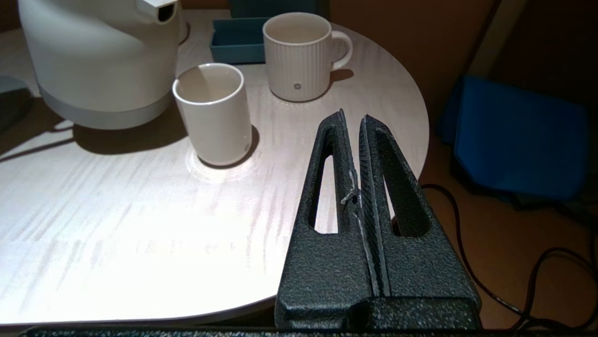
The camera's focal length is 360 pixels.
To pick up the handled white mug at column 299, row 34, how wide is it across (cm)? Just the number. 12.1
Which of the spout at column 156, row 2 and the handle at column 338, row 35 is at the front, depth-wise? spout
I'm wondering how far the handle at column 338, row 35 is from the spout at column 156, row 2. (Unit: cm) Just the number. 24.6
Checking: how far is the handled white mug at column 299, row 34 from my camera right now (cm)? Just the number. 50.7
